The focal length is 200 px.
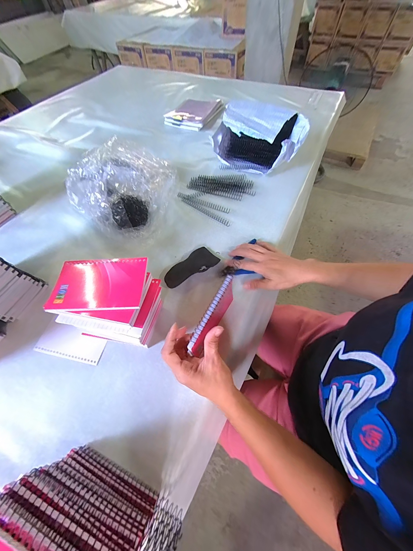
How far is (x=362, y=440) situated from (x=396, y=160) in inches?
99.20

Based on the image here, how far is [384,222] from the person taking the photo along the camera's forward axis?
1.481 metres

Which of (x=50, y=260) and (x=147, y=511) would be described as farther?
(x=50, y=260)

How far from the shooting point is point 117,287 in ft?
0.949

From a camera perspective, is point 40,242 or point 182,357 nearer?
point 182,357

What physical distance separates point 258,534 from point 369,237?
1691 mm

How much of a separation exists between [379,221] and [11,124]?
7.055 ft

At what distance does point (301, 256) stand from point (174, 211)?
1.095 meters

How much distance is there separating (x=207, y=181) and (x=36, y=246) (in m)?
0.467

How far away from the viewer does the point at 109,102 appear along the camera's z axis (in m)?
0.938

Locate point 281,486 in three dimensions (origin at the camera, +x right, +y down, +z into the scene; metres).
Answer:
(0.093, 0.263, 0.254)

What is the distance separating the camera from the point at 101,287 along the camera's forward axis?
0.951 ft

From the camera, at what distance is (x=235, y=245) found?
0.466m

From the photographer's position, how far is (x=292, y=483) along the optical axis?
0.819 feet

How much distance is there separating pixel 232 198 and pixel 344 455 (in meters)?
0.519

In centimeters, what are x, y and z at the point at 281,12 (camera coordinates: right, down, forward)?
(35.9, -126.6, 98.1)

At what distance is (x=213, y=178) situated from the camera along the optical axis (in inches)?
22.78

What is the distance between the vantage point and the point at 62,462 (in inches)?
9.67

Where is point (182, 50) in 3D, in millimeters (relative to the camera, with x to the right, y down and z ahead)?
(-168, -1597, 1451)

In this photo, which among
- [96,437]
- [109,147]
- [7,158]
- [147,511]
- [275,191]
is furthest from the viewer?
[7,158]

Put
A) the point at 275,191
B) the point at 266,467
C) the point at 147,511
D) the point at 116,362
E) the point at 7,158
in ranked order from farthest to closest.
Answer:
1. the point at 7,158
2. the point at 275,191
3. the point at 116,362
4. the point at 266,467
5. the point at 147,511

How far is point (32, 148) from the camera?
2.333ft

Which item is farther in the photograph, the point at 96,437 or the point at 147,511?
the point at 96,437
